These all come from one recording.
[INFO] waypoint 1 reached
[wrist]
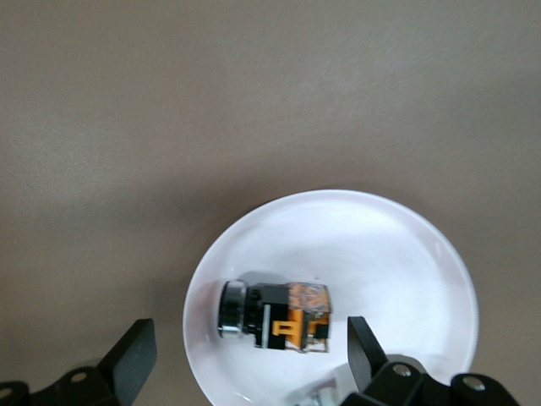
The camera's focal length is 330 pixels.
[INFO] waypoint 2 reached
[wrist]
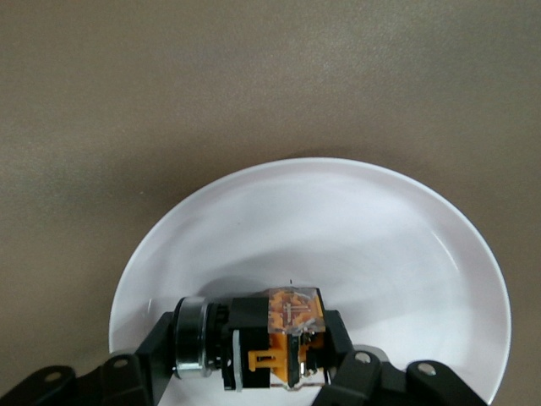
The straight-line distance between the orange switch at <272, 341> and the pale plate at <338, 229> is 0.06 meters.
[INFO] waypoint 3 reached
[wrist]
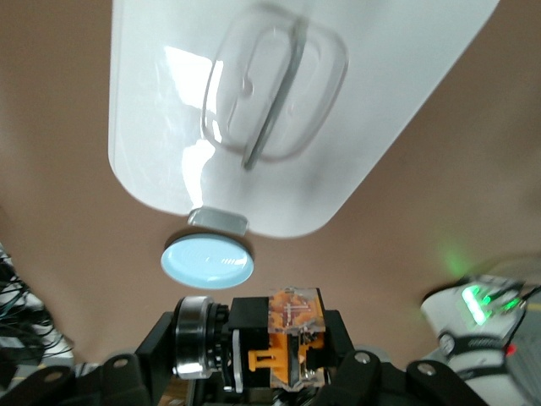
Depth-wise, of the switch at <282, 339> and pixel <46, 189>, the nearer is the switch at <282, 339>.
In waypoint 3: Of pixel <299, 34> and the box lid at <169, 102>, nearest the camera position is pixel <299, 34>.
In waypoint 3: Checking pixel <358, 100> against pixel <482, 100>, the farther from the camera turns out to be pixel <482, 100>.
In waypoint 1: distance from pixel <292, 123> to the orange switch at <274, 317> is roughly 0.12 meters
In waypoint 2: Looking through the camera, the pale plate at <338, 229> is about 0.15 meters away.
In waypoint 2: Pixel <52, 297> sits 0.17 meters from the camera.
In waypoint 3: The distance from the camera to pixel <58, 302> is 0.83 meters.
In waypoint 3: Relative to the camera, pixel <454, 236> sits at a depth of 0.64 meters.
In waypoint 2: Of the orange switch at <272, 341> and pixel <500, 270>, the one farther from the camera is pixel <500, 270>.
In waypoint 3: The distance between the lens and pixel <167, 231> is 0.63 meters.
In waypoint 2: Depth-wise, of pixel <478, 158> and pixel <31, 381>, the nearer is pixel <31, 381>.
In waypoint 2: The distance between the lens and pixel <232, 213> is 0.15 meters.
